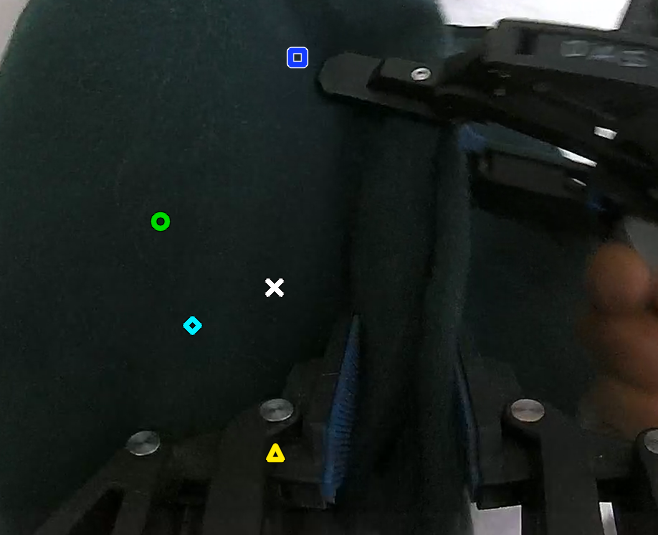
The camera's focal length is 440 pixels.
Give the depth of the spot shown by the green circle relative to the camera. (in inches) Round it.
About 4 inches.
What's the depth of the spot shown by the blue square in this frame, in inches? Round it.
About 5 inches.
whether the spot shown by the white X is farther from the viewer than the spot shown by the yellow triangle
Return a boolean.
True
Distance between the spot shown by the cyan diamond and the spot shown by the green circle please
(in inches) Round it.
About 1 inch.
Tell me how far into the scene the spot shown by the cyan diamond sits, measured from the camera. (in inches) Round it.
About 4 inches.
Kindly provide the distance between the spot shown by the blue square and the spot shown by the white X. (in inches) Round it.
About 3 inches.
